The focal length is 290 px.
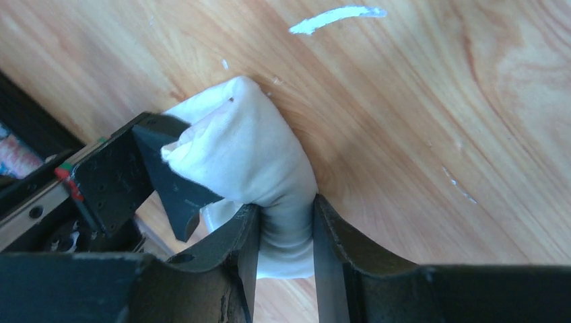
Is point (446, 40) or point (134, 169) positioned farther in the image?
point (134, 169)

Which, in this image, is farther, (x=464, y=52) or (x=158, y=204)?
(x=158, y=204)

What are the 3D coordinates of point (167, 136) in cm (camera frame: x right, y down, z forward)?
(-6.4, -1.4, 15.1)

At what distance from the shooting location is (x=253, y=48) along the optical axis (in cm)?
11.8

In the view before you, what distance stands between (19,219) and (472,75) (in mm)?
179

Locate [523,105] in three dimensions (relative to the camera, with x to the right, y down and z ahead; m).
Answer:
(0.067, -0.017, 0.082)

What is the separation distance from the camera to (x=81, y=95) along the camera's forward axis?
22.6cm

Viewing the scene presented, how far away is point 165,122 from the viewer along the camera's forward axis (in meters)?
0.161

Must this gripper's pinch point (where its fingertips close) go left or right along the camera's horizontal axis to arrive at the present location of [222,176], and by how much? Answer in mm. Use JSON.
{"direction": "left", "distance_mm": 28}

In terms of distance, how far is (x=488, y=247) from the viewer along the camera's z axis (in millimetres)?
116

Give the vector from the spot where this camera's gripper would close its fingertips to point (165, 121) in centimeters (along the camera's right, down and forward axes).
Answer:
(-6.8, -4.1, 1.3)

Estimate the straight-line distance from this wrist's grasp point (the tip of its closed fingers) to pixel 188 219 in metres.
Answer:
0.075

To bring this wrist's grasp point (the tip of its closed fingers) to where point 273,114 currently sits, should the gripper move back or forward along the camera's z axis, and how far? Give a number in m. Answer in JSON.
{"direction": "back", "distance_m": 0.023}

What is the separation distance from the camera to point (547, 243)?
0.337 ft

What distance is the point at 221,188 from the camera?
0.126 meters

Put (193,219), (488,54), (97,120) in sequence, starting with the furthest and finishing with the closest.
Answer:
(97,120) > (193,219) > (488,54)

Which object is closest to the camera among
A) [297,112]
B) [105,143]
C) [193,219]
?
[297,112]

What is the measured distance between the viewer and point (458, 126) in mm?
95

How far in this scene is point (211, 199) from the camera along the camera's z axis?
0.165 m

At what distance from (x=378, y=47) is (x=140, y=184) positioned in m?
0.151

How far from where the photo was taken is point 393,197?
0.126 meters

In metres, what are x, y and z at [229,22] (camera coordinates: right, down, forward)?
(-0.025, -0.057, 0.117)

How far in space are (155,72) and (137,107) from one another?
44 mm

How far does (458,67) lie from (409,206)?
0.061 meters

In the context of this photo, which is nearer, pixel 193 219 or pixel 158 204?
pixel 193 219

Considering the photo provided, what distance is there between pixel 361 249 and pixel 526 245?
7.4cm

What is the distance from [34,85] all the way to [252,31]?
26.8 cm
